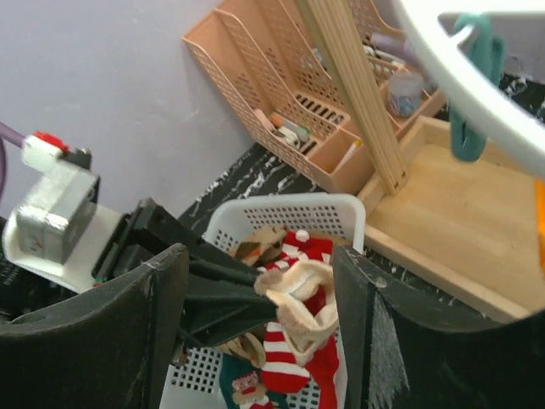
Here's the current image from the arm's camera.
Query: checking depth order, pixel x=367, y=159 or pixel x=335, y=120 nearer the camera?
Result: Pixel x=367, y=159 is the nearer one.
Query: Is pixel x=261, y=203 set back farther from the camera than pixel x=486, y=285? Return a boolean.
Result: true
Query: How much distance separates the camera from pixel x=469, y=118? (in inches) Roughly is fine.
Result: The camera is 5 in from pixel x=469, y=118.
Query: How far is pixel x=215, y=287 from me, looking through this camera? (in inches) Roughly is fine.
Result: Looks like 9 in.
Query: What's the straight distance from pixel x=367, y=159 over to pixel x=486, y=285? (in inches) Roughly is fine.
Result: My estimate is 10 in.
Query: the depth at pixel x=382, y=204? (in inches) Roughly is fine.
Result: It's roughly 25 in from the lens.
